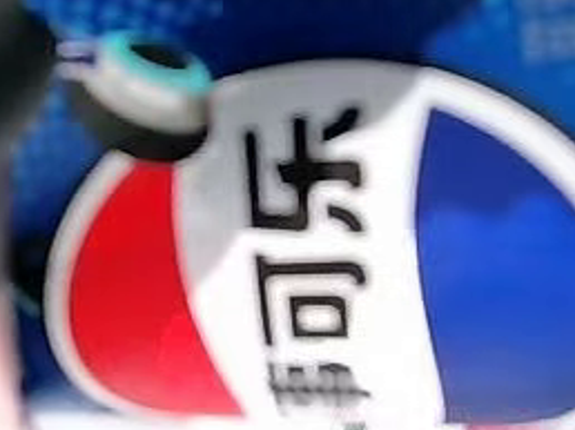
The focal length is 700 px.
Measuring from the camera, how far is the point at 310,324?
0.083m

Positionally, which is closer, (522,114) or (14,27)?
(14,27)

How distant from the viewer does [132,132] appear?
0.077m

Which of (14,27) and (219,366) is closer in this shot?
(14,27)

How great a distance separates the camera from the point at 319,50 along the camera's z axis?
0.263ft

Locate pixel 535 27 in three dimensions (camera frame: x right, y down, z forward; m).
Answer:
(0.023, -0.018, 0.078)

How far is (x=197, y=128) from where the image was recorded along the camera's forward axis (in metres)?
0.078

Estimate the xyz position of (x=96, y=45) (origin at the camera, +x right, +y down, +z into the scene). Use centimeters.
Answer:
(-2.2, -2.0, 8.0)

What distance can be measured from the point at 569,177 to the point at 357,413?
34mm

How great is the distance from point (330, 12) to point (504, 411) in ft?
0.161

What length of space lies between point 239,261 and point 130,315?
0.015 m

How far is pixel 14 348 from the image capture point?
0.085m

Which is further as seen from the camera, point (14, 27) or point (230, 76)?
point (230, 76)

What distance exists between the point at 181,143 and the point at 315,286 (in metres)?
0.022

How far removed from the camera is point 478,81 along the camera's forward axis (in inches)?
3.07

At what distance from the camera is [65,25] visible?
0.282 ft

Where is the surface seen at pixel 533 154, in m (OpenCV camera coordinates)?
(0.024, -0.006, 0.079)

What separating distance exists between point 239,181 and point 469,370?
33 millimetres

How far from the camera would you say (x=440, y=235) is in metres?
0.080

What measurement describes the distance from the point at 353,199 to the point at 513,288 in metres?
0.019

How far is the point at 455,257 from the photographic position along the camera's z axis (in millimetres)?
81
